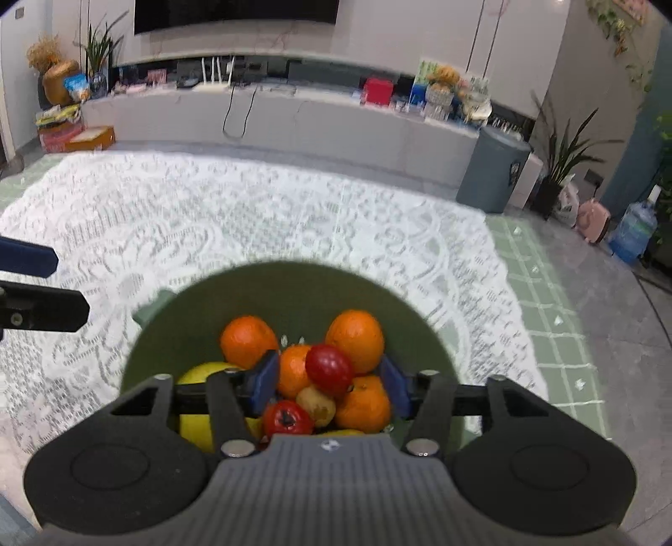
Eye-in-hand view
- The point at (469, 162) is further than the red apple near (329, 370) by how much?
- 47.0 in
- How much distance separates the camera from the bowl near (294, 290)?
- 9.2 in
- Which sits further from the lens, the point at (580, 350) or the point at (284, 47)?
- The point at (284, 47)
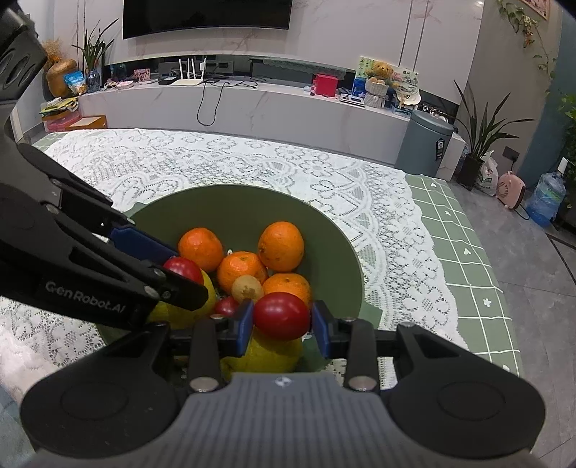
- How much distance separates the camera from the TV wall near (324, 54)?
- 53.9 in
